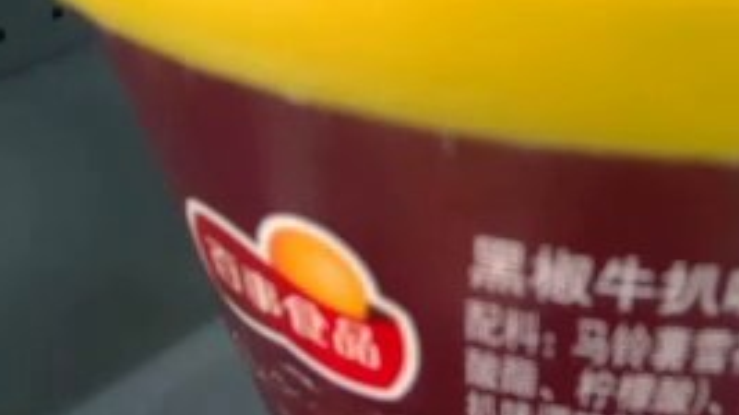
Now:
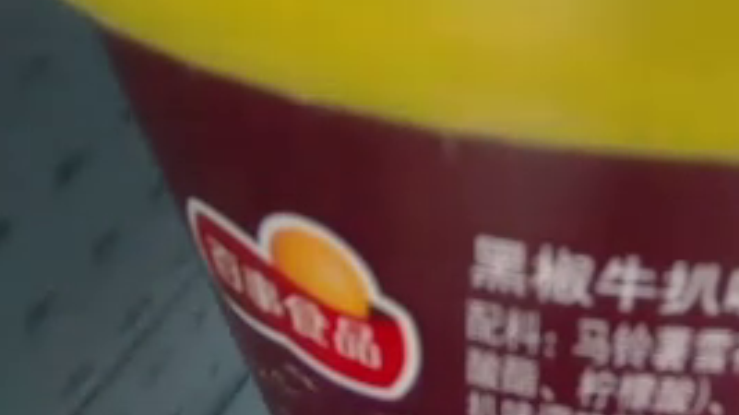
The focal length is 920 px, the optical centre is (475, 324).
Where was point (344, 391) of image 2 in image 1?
on the gripper
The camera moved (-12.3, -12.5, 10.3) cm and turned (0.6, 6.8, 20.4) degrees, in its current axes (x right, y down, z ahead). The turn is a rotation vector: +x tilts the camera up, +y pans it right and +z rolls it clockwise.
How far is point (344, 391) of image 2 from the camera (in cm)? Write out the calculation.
Same point in image 1: it moves with the camera, so can't triangulate
Depth ≈ 5.0 cm
